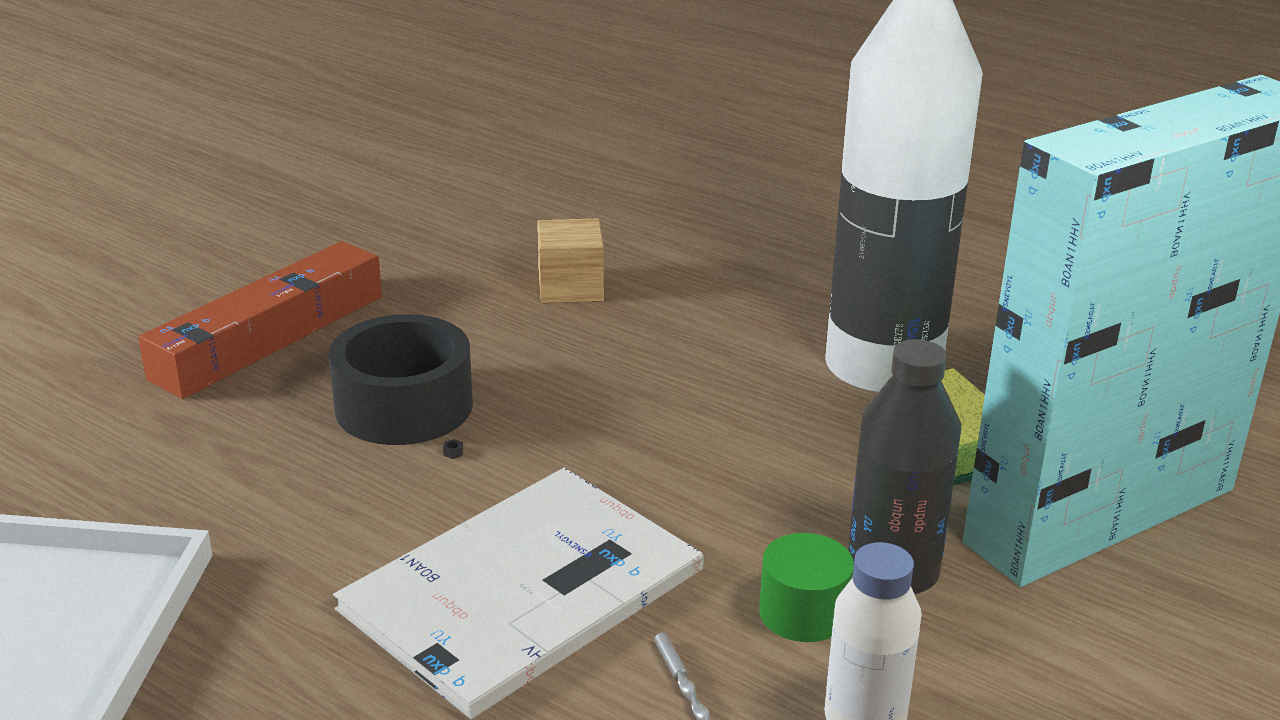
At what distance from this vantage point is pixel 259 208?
136.6cm

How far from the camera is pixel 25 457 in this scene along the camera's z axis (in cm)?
103.5

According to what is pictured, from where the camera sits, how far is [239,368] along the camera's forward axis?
1.132 metres

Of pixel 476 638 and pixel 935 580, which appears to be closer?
pixel 476 638

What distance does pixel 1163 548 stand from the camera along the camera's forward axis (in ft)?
3.166

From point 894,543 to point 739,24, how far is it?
3.380 ft

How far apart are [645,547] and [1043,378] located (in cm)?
26.0

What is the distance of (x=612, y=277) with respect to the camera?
126.3 cm

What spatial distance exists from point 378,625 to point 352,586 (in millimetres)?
40

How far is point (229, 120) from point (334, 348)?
1.836ft

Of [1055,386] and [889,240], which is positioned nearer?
[1055,386]

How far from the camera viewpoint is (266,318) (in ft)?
3.728

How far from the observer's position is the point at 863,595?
782mm

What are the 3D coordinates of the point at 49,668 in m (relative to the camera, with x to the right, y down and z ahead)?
(-0.331, 0.173, 0.857)

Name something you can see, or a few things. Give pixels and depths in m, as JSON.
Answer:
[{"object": "cylinder", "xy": [803, 585], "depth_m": 0.870}]

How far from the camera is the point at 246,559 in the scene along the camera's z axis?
94.5 centimetres

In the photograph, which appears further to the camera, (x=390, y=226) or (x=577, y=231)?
(x=390, y=226)

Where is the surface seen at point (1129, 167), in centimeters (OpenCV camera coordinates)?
(25.6, -10.1, 79.9)
